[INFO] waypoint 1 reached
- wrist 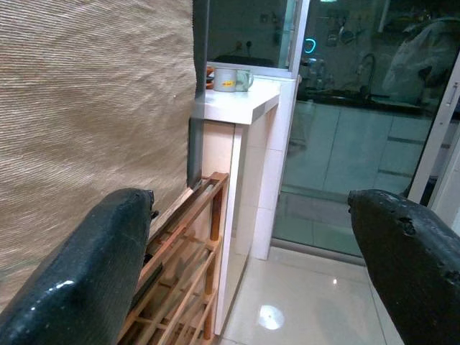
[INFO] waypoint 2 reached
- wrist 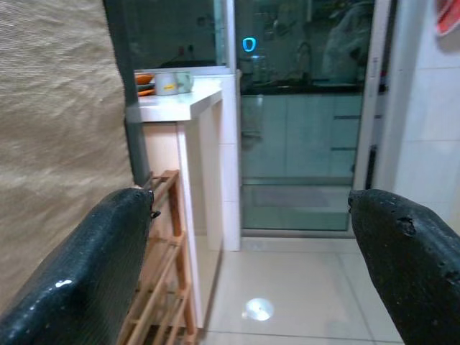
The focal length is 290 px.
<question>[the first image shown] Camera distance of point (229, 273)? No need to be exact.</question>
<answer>Close to 85 centimeters.</answer>
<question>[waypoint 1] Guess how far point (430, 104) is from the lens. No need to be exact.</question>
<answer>The camera is 106 centimeters from point (430, 104).</answer>
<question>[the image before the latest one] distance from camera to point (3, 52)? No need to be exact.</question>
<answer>About 17 centimeters.</answer>
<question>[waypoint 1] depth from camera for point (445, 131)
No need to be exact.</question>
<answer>Depth: 105 centimeters.</answer>
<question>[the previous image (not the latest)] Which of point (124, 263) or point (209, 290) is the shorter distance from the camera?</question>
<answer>Going with point (124, 263).</answer>
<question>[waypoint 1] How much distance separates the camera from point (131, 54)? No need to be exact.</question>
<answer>I'd estimate 28 centimeters.</answer>
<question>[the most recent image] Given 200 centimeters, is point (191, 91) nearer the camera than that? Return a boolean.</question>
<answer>True</answer>
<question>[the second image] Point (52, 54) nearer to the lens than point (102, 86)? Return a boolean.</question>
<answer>True</answer>
